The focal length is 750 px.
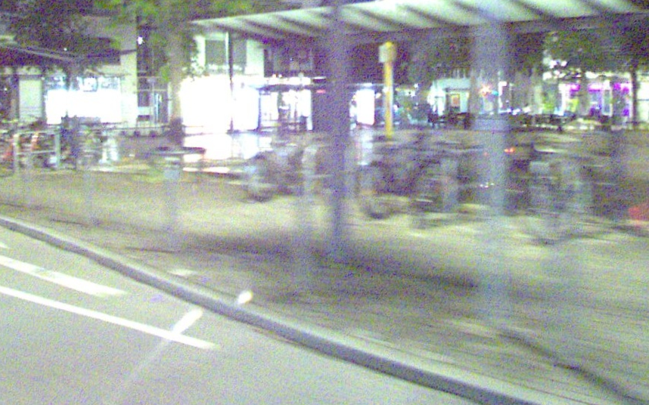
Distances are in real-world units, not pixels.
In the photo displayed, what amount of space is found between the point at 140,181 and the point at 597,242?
25.5ft

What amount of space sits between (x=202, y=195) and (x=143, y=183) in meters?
2.07

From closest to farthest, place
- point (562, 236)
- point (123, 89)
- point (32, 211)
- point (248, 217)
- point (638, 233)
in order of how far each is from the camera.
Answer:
point (562, 236), point (638, 233), point (248, 217), point (32, 211), point (123, 89)

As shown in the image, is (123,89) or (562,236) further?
(123,89)

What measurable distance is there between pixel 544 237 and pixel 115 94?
51.6 m

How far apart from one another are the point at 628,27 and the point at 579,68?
32330 millimetres

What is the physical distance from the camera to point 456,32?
9.68 m

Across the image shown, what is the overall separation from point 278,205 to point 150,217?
1801 mm

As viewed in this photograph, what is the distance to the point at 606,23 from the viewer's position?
866 cm

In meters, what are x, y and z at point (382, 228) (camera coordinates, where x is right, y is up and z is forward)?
(0.60, -0.26, 8.42)

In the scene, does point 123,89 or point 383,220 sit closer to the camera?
point 383,220

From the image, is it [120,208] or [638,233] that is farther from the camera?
[120,208]

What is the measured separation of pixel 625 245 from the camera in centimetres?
764

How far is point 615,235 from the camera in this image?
26.7ft

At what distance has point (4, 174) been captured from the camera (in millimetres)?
14100

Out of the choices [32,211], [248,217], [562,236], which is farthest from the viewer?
[32,211]

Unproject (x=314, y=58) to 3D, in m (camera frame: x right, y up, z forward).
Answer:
(-1.01, 12.20, 65.44)

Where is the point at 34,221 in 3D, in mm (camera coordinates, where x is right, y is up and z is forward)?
(-3585, -246, 9045)

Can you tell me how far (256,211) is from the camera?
9.59 metres

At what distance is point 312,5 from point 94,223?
3679 millimetres

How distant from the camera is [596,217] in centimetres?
813

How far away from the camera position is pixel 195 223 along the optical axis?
337 inches

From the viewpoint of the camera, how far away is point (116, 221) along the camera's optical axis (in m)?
8.95
